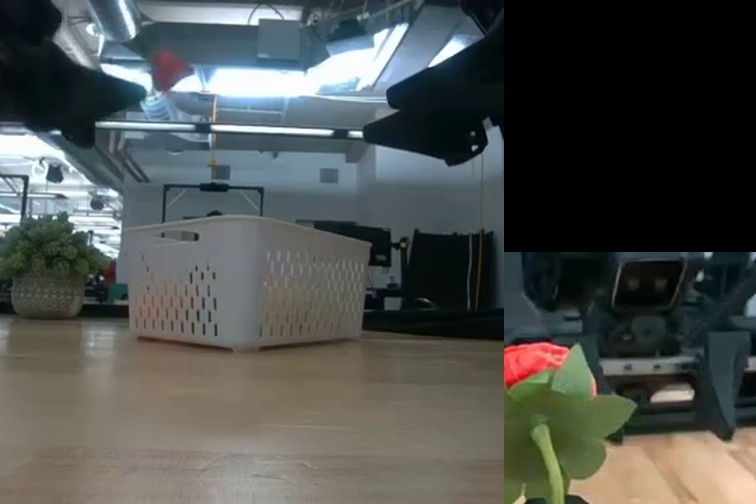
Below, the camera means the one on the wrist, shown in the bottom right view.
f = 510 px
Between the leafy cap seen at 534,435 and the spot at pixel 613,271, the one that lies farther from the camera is the spot at pixel 613,271.
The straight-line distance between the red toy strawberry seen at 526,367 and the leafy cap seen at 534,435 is 1.4 centimetres.
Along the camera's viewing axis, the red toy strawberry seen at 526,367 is 10.6 centimetres out.
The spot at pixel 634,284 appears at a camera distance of 34.8 centimetres.
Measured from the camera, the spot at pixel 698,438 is 68.8 centimetres away.
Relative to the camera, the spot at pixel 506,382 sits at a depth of 10.4 centimetres.
